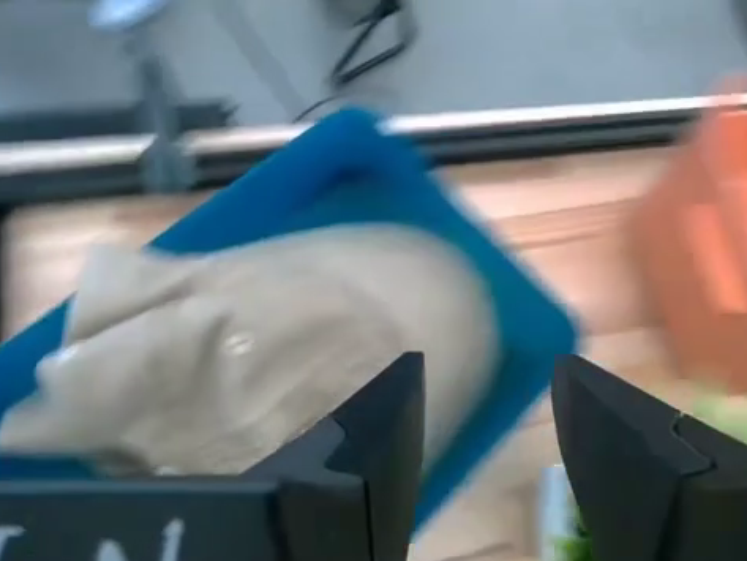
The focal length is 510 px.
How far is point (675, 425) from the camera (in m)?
0.07
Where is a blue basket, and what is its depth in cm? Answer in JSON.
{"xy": [348, 176], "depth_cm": 33.0}
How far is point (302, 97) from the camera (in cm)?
133.8
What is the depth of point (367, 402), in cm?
8.1
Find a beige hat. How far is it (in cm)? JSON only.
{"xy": [225, 342], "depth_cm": 19.7}
